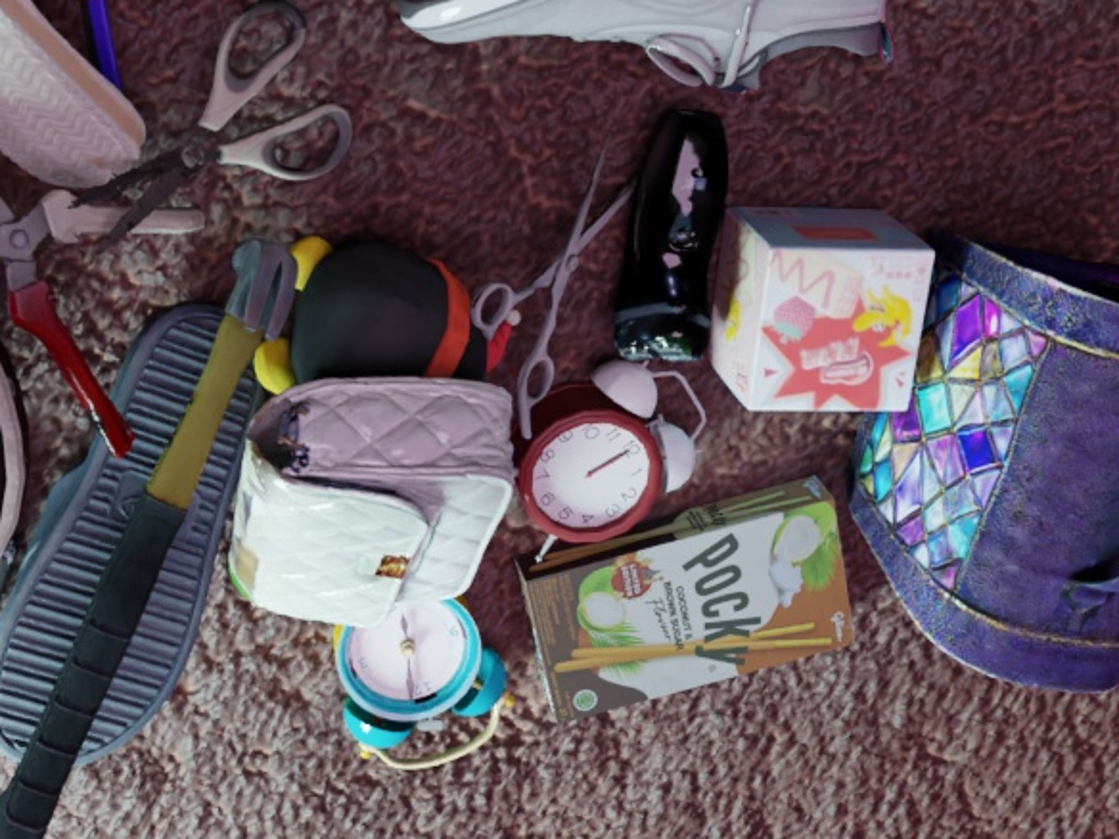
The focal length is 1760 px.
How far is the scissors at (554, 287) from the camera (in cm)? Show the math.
Edges: (606, 156), (509, 396)
True size parallel to the image plane ≈ 13.8 cm
Apparent size = √((606 − 509)² + (396 − 156)²) = 259 px
Depth = focal length × true size ÷ apparent size = 1760 × 13.8 ÷ 259 = 93.8 cm
